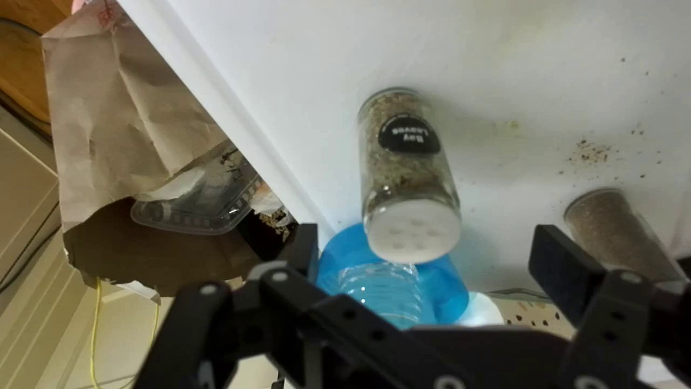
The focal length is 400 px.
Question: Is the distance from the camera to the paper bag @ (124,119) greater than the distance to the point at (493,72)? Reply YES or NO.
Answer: YES

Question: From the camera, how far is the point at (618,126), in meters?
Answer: 0.242 meters

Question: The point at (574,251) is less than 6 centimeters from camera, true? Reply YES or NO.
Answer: NO

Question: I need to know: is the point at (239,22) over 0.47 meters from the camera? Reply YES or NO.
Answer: NO

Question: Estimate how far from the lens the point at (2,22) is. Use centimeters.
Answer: 102.3 centimeters

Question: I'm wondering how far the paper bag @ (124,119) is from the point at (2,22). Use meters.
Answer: 0.957 meters

